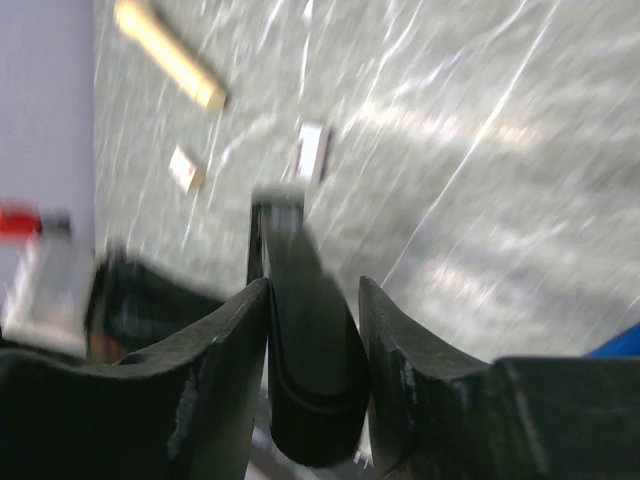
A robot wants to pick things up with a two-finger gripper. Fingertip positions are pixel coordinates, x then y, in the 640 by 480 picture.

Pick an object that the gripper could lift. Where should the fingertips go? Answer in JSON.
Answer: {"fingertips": [[289, 139], [345, 149]]}

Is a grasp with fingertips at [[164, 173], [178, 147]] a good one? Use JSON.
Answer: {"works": false, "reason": "misses"}

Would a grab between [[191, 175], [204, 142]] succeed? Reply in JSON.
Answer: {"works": false, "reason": "finger_hits_object"}

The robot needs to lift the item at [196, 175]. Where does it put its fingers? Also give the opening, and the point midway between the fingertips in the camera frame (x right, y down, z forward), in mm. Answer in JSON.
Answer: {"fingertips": [[180, 189], [195, 138]], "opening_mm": 78, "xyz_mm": [-185, -97, 522]}

